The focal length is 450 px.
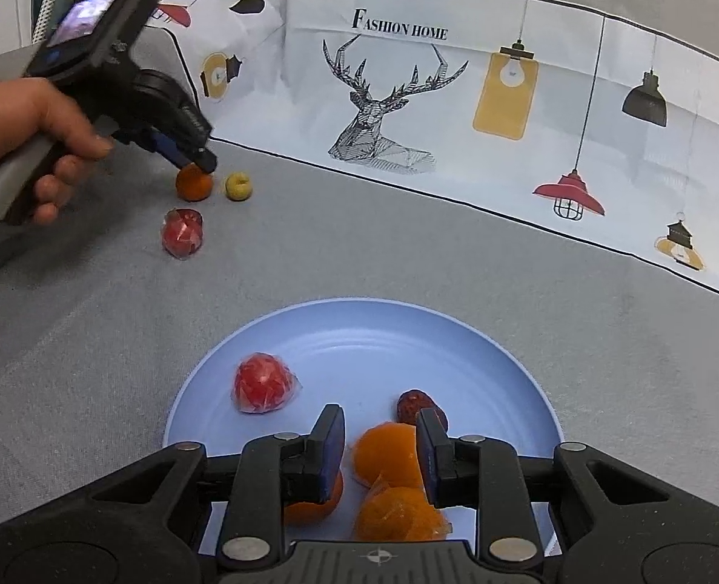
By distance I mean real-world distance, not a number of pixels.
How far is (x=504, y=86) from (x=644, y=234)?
23.7 cm

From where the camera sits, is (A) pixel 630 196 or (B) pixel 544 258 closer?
(B) pixel 544 258

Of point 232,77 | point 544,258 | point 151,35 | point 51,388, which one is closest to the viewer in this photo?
point 51,388

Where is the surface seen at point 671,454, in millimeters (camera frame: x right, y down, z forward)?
(195, 101, 221)

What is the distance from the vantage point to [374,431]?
206 mm

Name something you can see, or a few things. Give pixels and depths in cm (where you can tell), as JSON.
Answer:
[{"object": "grey cloth", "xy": [82, 330], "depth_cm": 27.7}, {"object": "dark red fruit", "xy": [414, 404]}, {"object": "white printed backdrop", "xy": [567, 118], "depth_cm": 46.0}, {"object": "light blue plate", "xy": [324, 330], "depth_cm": 27.7}]

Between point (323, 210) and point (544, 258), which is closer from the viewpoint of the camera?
point (544, 258)

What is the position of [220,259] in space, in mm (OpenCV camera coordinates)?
(-110, -26, 348)

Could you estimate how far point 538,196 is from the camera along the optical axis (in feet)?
1.468

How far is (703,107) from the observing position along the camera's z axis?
391 mm

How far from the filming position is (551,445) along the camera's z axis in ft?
0.682

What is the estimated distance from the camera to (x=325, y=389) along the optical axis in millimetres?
253

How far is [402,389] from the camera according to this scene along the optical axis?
25.4 cm

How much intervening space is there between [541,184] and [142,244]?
403mm

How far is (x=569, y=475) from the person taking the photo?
0.248 feet

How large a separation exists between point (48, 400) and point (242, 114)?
43.9 cm

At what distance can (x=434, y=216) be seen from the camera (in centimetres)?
41.4

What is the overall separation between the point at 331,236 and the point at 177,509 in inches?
12.81
